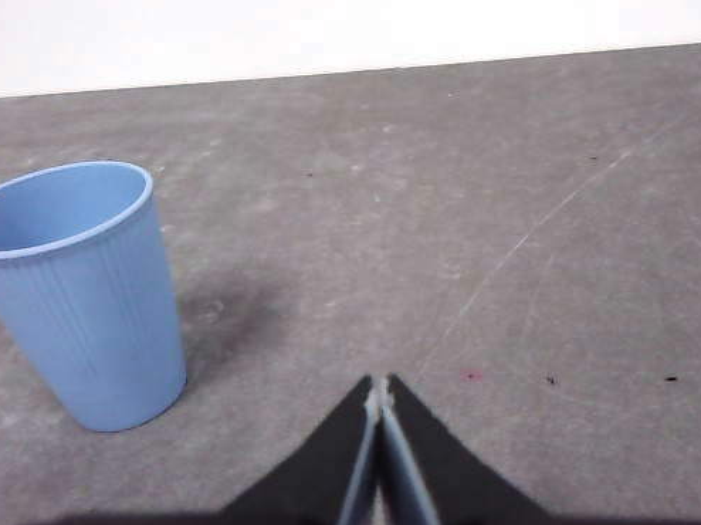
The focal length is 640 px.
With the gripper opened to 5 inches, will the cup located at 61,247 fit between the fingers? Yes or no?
yes
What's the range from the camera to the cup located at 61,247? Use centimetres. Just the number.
23.2
